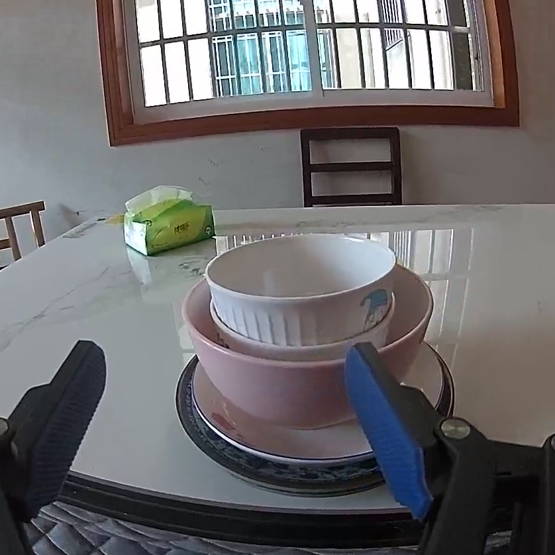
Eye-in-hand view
Say someone nudges the green tissue pack straight away from the middle of the picture. Would it slide right or left? Answer: left
In a 1x2 grid whose cells are indexed by decreasing x, which cell contains the green tissue pack, column 0 or column 1? Answer: column 1
